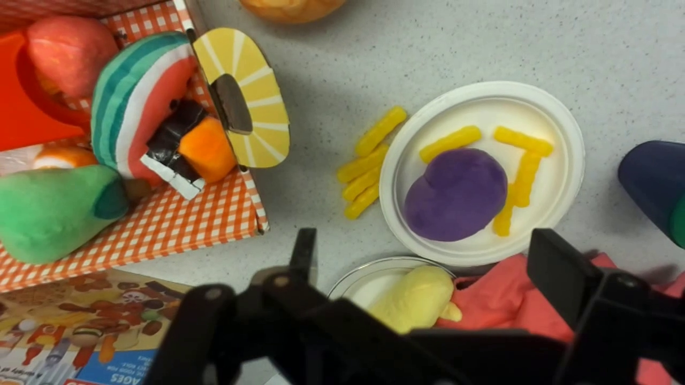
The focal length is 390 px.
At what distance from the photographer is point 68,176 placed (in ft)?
0.882

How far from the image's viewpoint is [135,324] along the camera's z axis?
15.00 inches

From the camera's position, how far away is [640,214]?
1.250ft

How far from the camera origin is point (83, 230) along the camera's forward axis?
10.68 inches

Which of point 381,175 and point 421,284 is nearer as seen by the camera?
point 381,175

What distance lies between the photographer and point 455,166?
0.293 metres

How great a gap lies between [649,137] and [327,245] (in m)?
0.305

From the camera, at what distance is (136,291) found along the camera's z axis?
0.379 metres

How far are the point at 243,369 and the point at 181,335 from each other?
0.422 m

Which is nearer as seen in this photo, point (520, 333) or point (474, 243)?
point (520, 333)

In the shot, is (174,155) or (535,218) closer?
(174,155)

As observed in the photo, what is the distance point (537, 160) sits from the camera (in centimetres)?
35.0

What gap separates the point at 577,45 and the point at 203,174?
304 millimetres

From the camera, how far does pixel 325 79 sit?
0.317 meters

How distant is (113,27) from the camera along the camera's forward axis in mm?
288

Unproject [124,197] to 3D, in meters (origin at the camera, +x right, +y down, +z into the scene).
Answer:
(-0.167, 0.002, 0.298)

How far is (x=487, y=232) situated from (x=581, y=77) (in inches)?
6.18

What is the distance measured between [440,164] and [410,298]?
0.149 m

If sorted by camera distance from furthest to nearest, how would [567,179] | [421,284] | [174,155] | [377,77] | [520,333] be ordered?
[421,284], [567,179], [377,77], [174,155], [520,333]

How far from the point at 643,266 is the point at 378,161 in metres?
0.311

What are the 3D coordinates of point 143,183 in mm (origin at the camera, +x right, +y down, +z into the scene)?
(-156, -8, 306)

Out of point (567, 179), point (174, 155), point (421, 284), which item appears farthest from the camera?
point (421, 284)

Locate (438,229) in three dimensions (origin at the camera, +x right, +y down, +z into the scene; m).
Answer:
(0.073, 0.027, 0.305)
